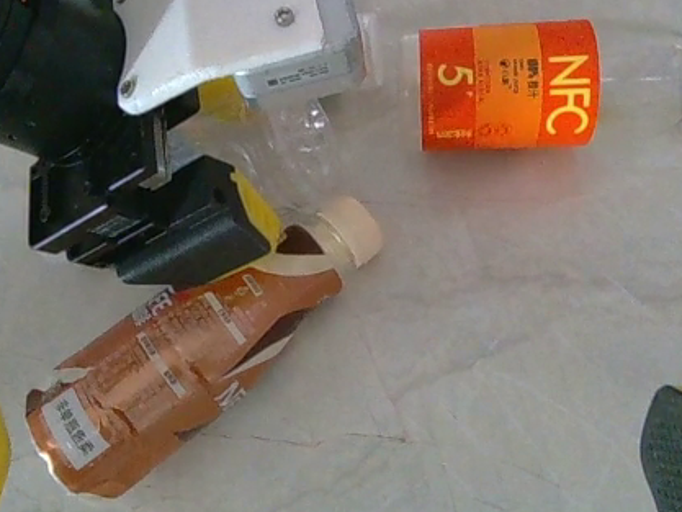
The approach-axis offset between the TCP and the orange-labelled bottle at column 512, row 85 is 0.20 m.
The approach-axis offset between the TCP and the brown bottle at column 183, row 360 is 0.13 m.
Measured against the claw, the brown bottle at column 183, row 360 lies left.
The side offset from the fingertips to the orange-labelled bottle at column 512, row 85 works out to 0.08 m to the right.
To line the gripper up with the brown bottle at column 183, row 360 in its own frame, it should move 0.05 m to the left and 0.10 m down.
